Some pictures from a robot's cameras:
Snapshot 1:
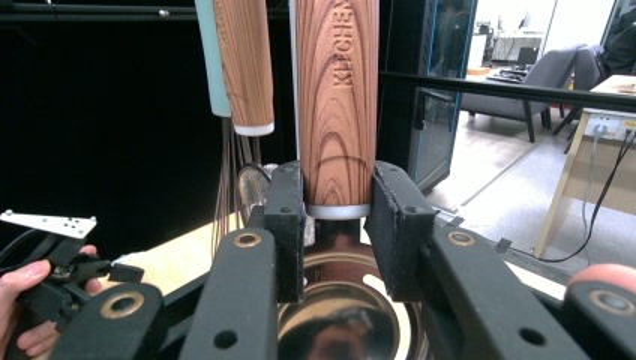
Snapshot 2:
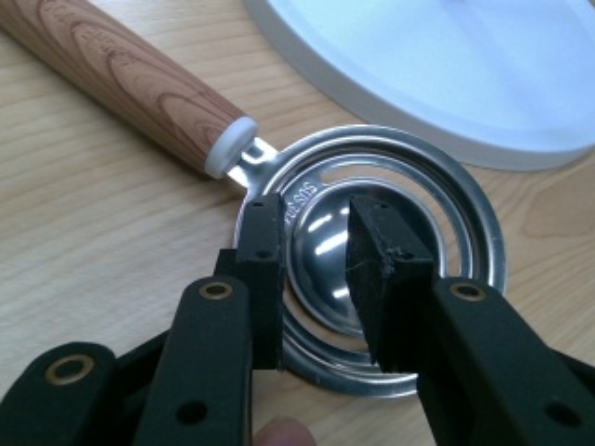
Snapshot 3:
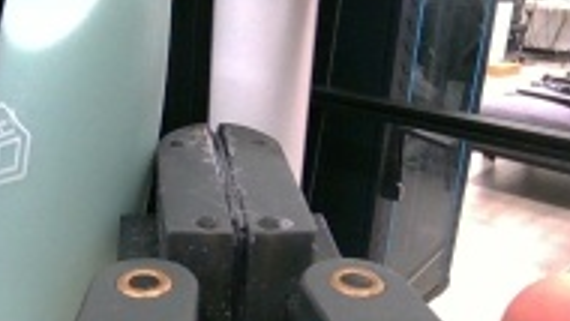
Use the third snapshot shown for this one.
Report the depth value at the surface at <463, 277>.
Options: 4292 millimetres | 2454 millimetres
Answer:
2454 millimetres
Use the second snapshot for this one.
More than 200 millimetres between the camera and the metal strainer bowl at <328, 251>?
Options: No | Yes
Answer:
No
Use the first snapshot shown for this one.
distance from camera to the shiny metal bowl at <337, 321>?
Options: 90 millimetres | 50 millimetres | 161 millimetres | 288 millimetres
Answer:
90 millimetres
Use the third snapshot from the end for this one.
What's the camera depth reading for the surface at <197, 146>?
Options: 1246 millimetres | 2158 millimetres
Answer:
1246 millimetres
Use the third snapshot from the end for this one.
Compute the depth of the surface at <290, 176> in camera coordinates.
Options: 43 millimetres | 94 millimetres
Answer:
94 millimetres
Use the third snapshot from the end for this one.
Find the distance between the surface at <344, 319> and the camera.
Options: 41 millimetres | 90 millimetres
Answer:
90 millimetres
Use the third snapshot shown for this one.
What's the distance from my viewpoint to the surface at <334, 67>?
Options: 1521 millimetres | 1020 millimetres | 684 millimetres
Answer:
1521 millimetres
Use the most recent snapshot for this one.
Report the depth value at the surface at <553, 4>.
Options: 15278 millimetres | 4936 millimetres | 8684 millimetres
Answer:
4936 millimetres
